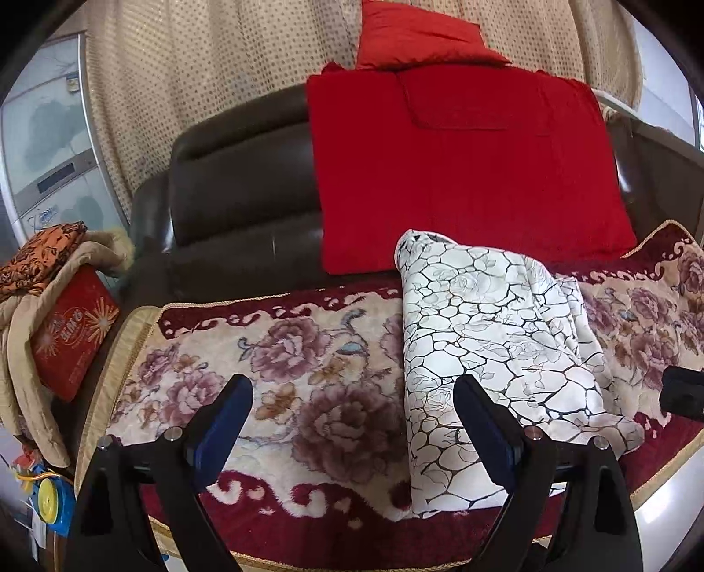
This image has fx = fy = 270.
### Now determine: the surface at (x=555, y=236) or the surface at (x=163, y=184), which is farther from the camera?
surface at (x=163, y=184)

### Now determine: the surface at (x=507, y=229) or the surface at (x=229, y=254), which is farther from the camera?
surface at (x=229, y=254)

### Now determine: the surface at (x=245, y=130) or the surface at (x=557, y=331), which is farther from the camera?
surface at (x=245, y=130)

### If you measured straight from the surface at (x=458, y=203) to the surface at (x=245, y=130) with a ruler, what would you get? (in centimeters) Just the number.
56.8

### Where along the depth axis is the surface at (x=458, y=203), counting from the camera? (in centimeters) Just the number.
51.9

